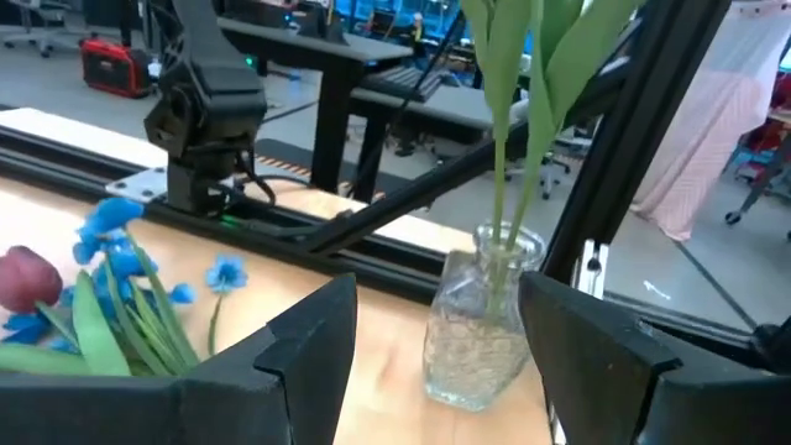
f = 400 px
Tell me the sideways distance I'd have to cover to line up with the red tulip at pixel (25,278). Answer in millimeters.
249 mm to the left
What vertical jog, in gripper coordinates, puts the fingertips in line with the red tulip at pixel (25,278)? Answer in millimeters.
62 mm down
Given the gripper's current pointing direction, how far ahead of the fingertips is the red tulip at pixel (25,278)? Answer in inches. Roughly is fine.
5 in
